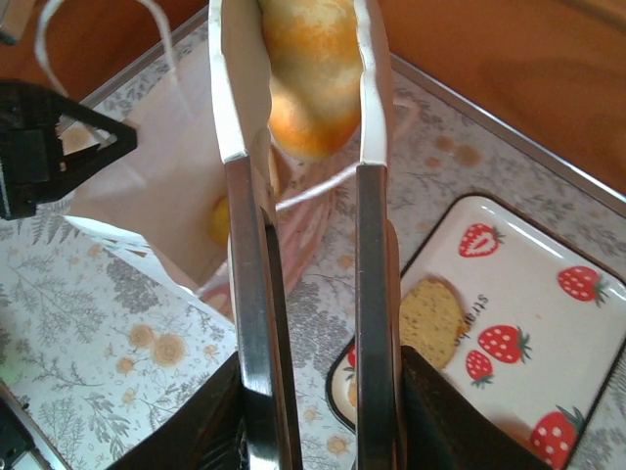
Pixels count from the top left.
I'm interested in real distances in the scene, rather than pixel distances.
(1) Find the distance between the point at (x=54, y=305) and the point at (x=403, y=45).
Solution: The estimated distance from the point at (x=403, y=45) to the point at (x=54, y=305) is 65.5 centimeters.
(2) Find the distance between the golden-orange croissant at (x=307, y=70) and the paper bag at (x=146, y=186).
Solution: The estimated distance from the paper bag at (x=146, y=186) to the golden-orange croissant at (x=307, y=70) is 23.1 centimeters.
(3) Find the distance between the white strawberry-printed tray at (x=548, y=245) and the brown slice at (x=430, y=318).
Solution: The estimated distance from the brown slice at (x=430, y=318) to the white strawberry-printed tray at (x=548, y=245) is 20.3 centimeters.
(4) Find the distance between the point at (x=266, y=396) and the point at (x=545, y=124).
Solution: The estimated distance from the point at (x=545, y=124) to the point at (x=266, y=396) is 63.8 centimeters.
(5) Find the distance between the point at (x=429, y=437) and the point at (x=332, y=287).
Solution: The estimated distance from the point at (x=332, y=287) to the point at (x=429, y=437) is 43.5 centimeters.
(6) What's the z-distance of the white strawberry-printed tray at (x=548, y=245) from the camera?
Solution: The distance from the camera to the white strawberry-printed tray at (x=548, y=245) is 51.0 centimeters.
